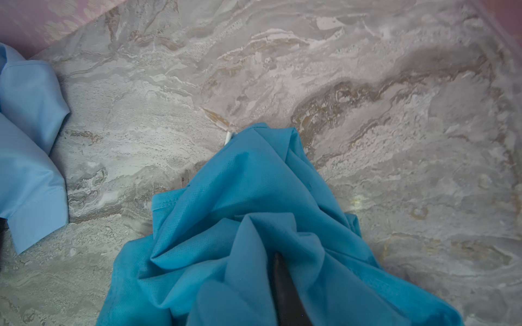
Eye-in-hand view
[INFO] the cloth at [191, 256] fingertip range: 0.075m.
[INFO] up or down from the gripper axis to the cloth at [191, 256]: Down.
